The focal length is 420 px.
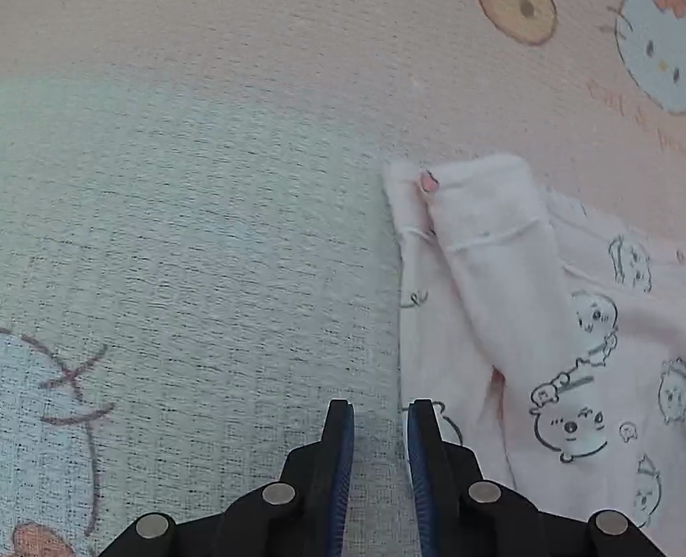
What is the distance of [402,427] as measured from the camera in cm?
13.0

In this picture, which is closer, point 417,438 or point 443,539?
point 443,539

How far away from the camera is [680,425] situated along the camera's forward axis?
16.5 centimetres

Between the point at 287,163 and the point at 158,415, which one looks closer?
the point at 158,415

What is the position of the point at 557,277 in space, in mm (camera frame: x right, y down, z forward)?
(79, -1, 140)

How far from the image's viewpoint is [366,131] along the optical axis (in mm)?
173

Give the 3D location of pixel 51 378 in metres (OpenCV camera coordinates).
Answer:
(-0.092, 0.029, 0.104)

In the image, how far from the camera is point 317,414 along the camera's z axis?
0.412 feet

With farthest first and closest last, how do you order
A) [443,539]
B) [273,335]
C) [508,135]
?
[508,135]
[273,335]
[443,539]

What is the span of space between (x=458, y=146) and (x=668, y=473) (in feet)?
0.682

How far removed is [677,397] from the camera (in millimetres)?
170

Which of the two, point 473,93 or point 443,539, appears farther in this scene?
point 473,93

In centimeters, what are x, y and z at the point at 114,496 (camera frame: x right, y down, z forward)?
(-7.0, 6.2, 9.8)

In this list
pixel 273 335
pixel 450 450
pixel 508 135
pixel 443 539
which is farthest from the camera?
pixel 508 135

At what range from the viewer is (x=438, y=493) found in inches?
3.02

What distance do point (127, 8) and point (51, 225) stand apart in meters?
0.131

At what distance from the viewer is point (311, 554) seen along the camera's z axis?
63mm

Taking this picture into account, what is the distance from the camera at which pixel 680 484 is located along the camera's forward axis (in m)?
0.154

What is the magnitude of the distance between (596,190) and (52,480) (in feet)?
0.973

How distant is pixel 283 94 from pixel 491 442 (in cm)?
16.4

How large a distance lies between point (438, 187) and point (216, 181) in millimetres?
83

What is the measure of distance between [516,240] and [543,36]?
20.4 cm

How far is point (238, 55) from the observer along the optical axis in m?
0.171
